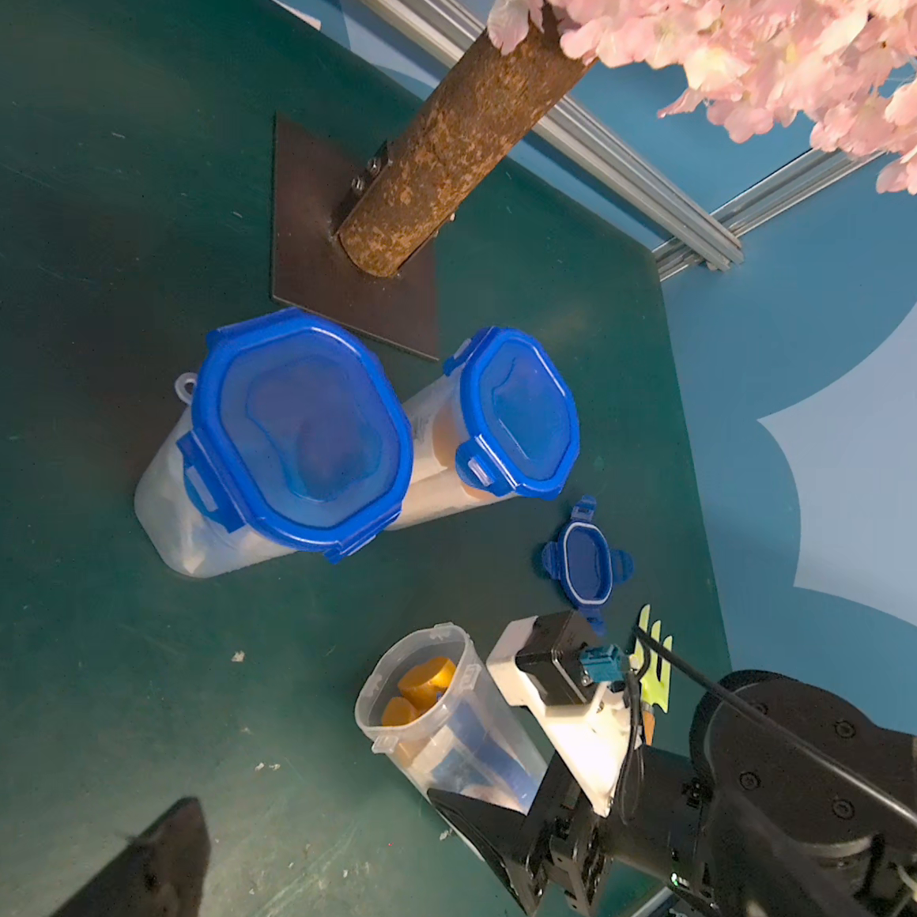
Q: Tell me if the blue lid at (x=296, y=447) is wider than 19 centimetres. (yes/no)
A: no
